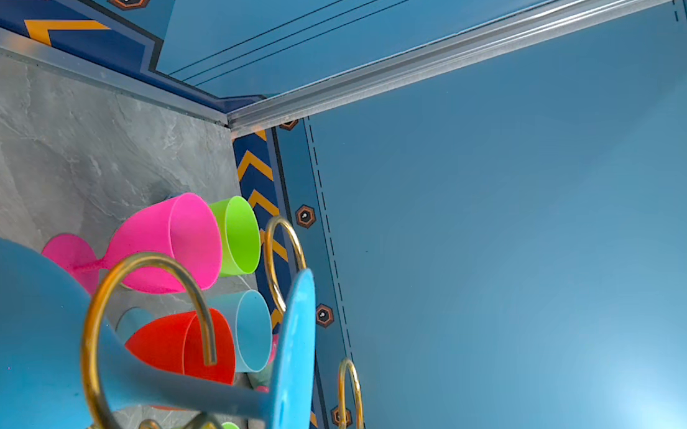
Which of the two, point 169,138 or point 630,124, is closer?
point 169,138

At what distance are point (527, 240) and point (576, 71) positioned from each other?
27.0 centimetres

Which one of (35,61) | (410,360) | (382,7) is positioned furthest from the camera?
(410,360)

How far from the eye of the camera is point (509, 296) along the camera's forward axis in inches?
31.50

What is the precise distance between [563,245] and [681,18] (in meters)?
0.355

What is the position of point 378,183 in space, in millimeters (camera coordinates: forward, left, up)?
(847, -58, 57)

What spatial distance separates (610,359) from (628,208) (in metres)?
0.230

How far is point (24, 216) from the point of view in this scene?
359mm

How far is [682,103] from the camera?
29.22 inches

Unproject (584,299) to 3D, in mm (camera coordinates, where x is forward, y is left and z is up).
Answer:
(775, -385, -133)

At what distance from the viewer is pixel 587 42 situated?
30.21 inches

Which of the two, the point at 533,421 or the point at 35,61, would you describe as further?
the point at 533,421

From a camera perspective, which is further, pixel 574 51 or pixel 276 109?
pixel 276 109

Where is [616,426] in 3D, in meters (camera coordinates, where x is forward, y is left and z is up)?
(0.768, -0.430, -0.325)

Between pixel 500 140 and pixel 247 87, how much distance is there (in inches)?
18.06

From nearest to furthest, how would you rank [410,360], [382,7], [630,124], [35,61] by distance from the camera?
[35,61] → [382,7] → [630,124] → [410,360]

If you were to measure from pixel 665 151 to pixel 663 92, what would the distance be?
0.278 feet

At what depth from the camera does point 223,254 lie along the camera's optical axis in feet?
1.366

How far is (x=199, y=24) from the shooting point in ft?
1.671

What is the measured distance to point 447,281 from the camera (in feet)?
2.699

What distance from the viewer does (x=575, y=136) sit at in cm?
77.4

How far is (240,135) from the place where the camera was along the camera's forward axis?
90.0 centimetres

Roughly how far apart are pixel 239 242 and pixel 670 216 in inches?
26.49
